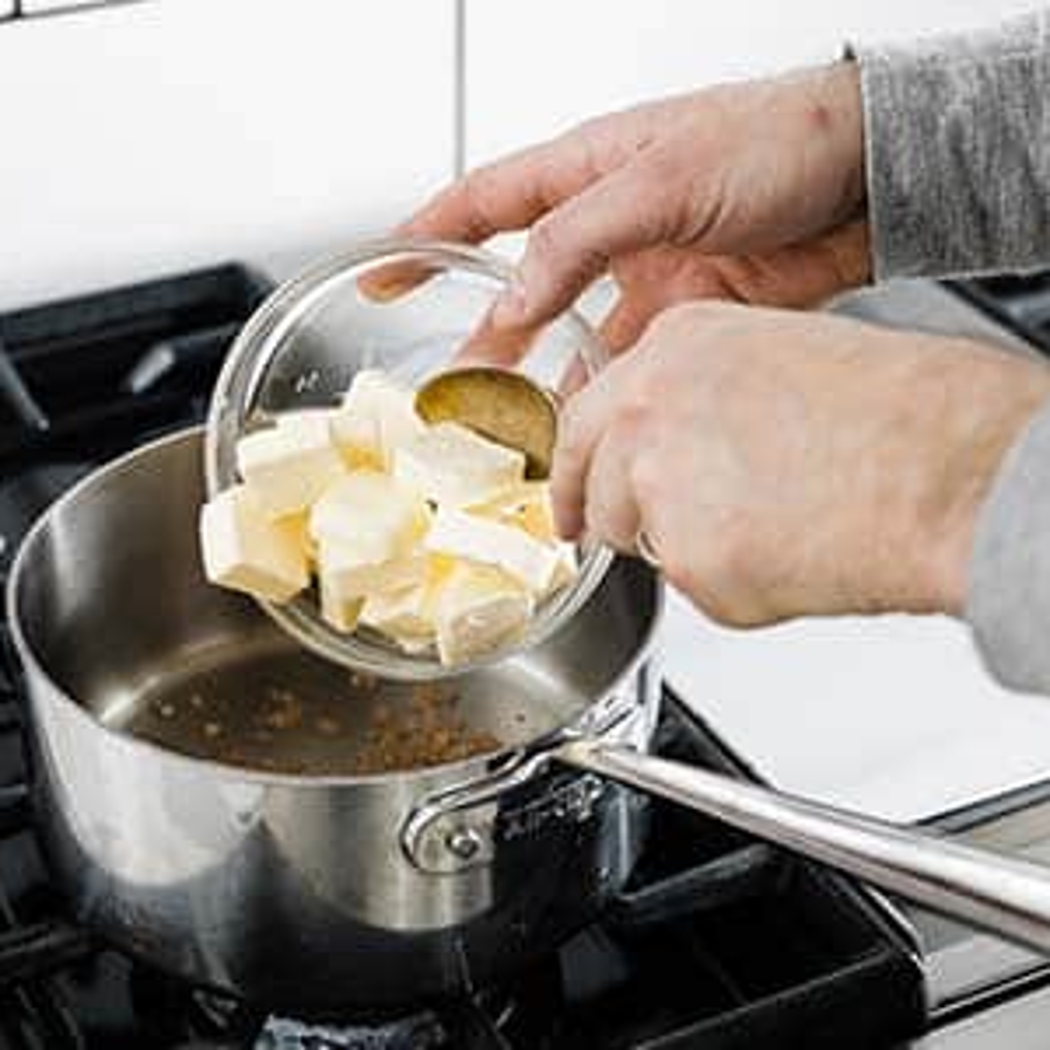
the glass bowl located at (407, 351) distance from the saucepan handle located at (929, 866) (feet) ... 1.1
the stainless steel saucepan distance from lens (feet) ... 3.9
the glass bowl est. width (feet) ... 0.4
range to the saucepan handle (feet) ... 3.7
approx. length of the metal pot rim located at (271, 775) (feet) ... 0.6
